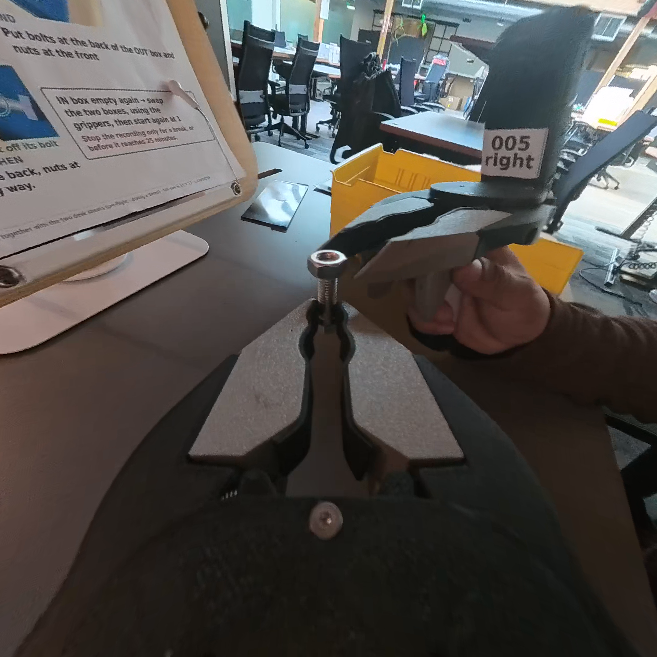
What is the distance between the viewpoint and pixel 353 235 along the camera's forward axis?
150mm

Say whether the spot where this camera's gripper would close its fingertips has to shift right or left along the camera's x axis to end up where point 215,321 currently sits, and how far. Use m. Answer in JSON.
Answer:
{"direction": "left", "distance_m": 0.111}

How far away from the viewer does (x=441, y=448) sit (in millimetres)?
66

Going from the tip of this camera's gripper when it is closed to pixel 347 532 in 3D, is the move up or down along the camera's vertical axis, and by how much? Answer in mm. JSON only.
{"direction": "down", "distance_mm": 51}

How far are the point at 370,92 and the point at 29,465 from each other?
7.195ft

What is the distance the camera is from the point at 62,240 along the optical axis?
166 mm

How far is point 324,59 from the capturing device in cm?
414.4

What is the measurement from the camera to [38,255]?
0.16 m

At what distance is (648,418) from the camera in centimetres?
23.5

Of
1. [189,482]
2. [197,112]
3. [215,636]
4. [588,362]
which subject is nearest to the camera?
[215,636]

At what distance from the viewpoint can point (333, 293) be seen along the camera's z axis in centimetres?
13.5

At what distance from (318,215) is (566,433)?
1.427 feet

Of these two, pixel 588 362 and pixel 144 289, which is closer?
pixel 588 362

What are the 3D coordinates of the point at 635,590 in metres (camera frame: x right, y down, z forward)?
(0.188, 0.160, 0.169)

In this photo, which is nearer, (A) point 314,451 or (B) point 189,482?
(B) point 189,482

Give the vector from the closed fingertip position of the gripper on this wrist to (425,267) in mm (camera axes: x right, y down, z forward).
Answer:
(46, -14, -22)

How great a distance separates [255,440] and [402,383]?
0.147ft

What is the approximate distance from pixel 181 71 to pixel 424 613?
14.76 inches

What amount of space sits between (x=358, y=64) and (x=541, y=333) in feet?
7.40

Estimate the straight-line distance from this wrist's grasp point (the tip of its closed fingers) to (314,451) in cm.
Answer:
11.4

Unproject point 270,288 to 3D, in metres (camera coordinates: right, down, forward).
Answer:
(-0.068, -0.047, 0.320)

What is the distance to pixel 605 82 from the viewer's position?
4.59 meters

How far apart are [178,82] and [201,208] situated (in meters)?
0.12

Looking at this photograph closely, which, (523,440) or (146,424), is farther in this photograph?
(523,440)

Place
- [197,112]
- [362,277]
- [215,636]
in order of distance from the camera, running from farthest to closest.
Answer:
[197,112]
[362,277]
[215,636]

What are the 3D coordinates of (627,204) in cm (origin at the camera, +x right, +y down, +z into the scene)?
(426.1, -176.8, 392.9)

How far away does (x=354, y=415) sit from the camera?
7.4 cm
